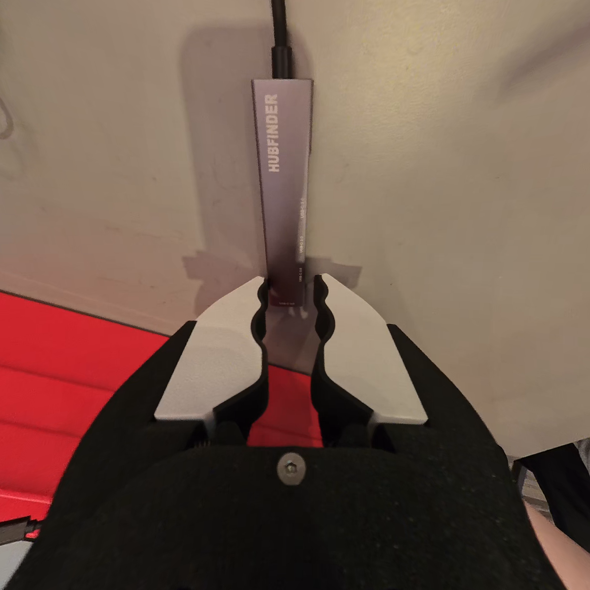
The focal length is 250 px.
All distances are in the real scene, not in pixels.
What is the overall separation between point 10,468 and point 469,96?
0.772 feet

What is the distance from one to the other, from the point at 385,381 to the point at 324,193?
0.085 meters

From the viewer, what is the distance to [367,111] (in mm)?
94

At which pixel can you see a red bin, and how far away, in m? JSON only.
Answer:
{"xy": [64, 367], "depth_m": 0.146}

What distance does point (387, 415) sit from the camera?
2.49 inches

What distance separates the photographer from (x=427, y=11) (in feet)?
0.254

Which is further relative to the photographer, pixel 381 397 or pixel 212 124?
pixel 212 124

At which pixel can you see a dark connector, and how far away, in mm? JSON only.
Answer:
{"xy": [16, 531], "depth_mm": 206}

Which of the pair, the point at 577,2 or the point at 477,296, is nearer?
the point at 577,2

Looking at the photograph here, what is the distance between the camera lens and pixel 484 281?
0.137 meters

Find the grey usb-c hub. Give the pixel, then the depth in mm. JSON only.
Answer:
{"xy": [282, 191], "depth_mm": 107}

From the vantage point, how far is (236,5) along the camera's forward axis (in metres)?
0.080

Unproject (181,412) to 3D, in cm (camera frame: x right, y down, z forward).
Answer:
(-2.9, 3.0, 6.3)

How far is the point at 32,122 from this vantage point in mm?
106

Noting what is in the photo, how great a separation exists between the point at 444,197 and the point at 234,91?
97 millimetres

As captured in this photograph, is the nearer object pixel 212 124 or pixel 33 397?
pixel 212 124

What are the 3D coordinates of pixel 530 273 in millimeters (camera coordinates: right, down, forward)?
(124, -11, 131)

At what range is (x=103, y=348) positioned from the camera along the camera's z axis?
0.163 metres

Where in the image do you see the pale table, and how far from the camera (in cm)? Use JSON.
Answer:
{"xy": [447, 191], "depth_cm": 11.0}

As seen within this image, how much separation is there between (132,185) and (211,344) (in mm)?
93

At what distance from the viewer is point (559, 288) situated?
0.443 ft
